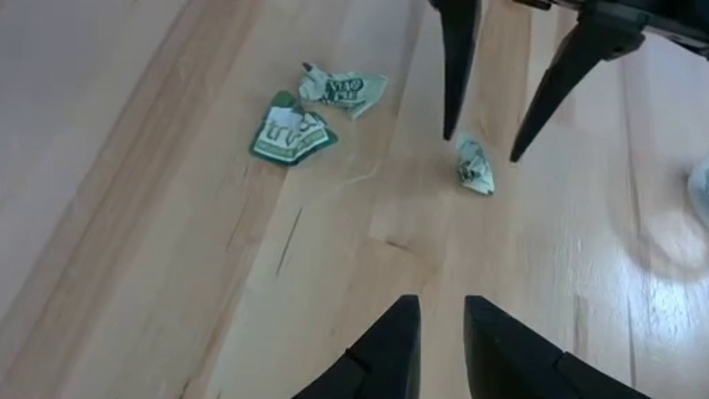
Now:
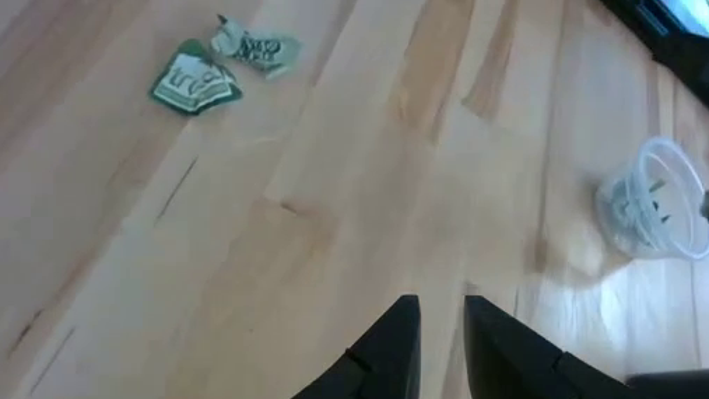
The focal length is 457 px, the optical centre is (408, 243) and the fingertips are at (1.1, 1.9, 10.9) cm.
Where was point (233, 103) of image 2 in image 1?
[329, 147]
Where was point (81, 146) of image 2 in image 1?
[198, 211]
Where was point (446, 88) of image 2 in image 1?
[521, 100]
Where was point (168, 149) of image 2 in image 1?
[275, 202]
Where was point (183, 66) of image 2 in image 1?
[277, 119]
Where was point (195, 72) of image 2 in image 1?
[289, 122]
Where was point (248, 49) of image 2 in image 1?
[332, 91]
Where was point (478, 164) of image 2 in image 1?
[565, 171]
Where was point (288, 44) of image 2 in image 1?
[370, 80]
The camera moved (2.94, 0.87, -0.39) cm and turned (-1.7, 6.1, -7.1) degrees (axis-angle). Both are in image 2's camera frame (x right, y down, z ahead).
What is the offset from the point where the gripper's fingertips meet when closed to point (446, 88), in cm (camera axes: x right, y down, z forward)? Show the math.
In image 1: (521, 100)
Lens distortion: small
With the camera's turn undone = (521, 100) rotated by (1.7, -6.1, 7.1) degrees = (489, 100)
Shift in x = 489 - 446 = 43 px
Pixels from centre = 489 - 408 = 81 px
Depth = (focal length × move right - pixels from centre × move ahead) / shift = (457 × 2.94 - 81 × (-0.39)) / 43 = (1343.58 - (-31.59)) / 43 = 1375.17 / 43 = 32.0 cm
Right of the camera = (x - centre x) × depth / focal length = (446 - 408) × 32.0 / 457 = 2.7 cm
Down from the camera = (y - centre y) × depth / focal length = (88 - 243) × 32.0 / 457 = -10.9 cm
Offset = (right, down, depth) - fingertips = (2.7, -10.9, 32.0) - (1.1, 1.9, 10.9) = (1.6, -12.8, 21.1) cm
Is that point where the fingertips would close? no
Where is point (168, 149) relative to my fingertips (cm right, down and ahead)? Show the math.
In image 1: (275, 202)
Lens distortion: small
With the camera's turn undone = (275, 202) rotated by (1.7, -6.1, 7.1) degrees = (227, 167)
Shift in x = 227 - 168 = 59 px
Pixels from centre = 227 - 408 = -181 px
Depth = (focal length × move right - pixels from centre × move ahead) / shift = (457 × 2.94 - (-181) × (-0.39)) / 59 = (1343.58 - 70.59) / 59 = 1272.99 / 59 = 21.6 cm
Right of the camera = (x - centre x) × depth / focal length = (168 - 408) × 21.6 / 457 = -11.3 cm
Down from the camera = (y - centre y) × depth / focal length = (149 - 243) × 21.6 / 457 = -4.4 cm
Offset = (right, down, depth) - fingertips = (-11.3, -4.4, 21.6) - (1.1, 1.9, 10.9) = (-12.4, -6.3, 10.7) cm
Is that point where the fingertips would close? no
